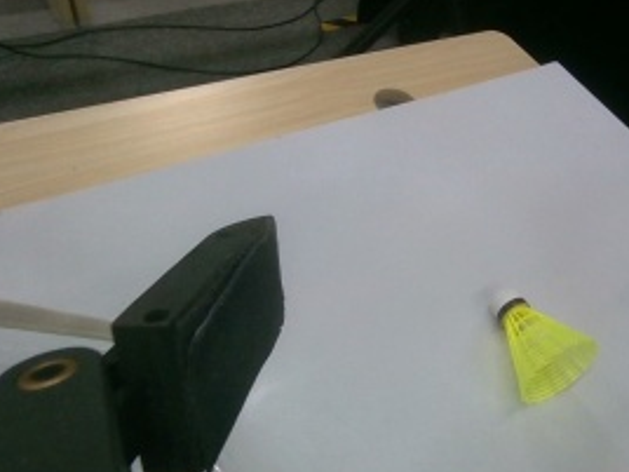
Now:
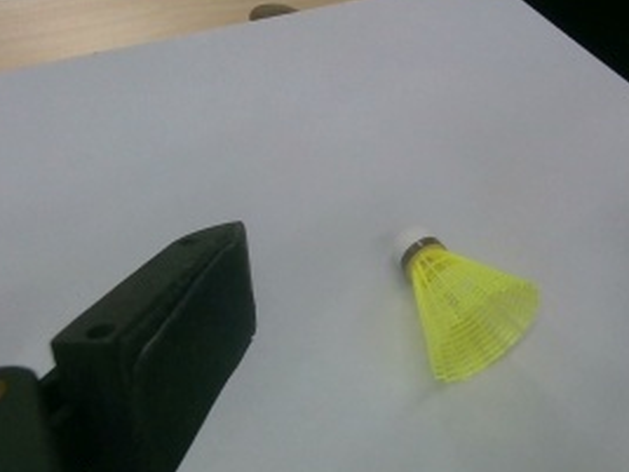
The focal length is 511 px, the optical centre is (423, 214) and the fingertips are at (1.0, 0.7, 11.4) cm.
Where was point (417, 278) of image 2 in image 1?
[510, 327]
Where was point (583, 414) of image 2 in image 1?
[621, 436]
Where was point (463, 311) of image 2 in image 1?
[543, 355]
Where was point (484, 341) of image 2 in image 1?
[553, 376]
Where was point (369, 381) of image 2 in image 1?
[473, 398]
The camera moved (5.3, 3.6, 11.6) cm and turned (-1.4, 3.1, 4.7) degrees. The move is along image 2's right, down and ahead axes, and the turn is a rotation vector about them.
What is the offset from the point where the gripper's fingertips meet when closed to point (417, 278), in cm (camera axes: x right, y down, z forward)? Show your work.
In image 1: (510, 327)
Lens distortion: small
Without the rotation = (510, 327) rotated by (1.4, -3.1, -4.7) degrees = (490, 307)
Shift in x = 490 - 417 = 73 px
Pixels from centre = 490 - 423 = 67 px
Depth = (focal length * move right - pixels from centre * move ahead) / shift = (511 * 5.3 - 67 * 11.6) / 73 = (2708.3 - 777.2) / 73 = 1931.1 / 73 = 26.5 cm
Right of the camera = (x - centre x) * depth / focal length = (417 - 423) * 26.5 / 511 = -0.3 cm
Down from the camera = (y - centre y) * depth / focal length = (278 - 214) * 26.5 / 511 = 3.3 cm
From the fingertips = (right, down, depth) - fingertips = (-0.3, 3.3, 26.5) - (1.0, 0.7, 11.4) = (-1.3, 2.6, 15.1) cm
Between the fingers? no
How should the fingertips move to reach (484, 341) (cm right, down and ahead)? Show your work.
In image 1: (553, 376)
Lens distortion: small
Without the rotation = (553, 376) rotated by (1.4, -3.1, -4.7) degrees = (535, 351)
Shift in x = 535 - 484 = 51 px
Pixels from centre = 535 - 423 = 112 px
Depth = (focal length * move right - pixels from centre * move ahead) / shift = (511 * 5.3 - 112 * 11.6) / 51 = (2708.3 - 1299.2) / 51 = 1409.1 / 51 = 27.6 cm
Right of the camera = (x - centre x) * depth / focal length = (484 - 423) * 27.6 / 511 = 3.3 cm
Down from the camera = (y - centre y) * depth / focal length = (341 - 214) * 27.6 / 511 = 6.9 cm
From the fingertips = (right, down, depth) - fingertips = (3.3, 6.9, 27.6) - (1.0, 0.7, 11.4) = (2.3, 6.2, 16.2) cm
Between the fingers? no
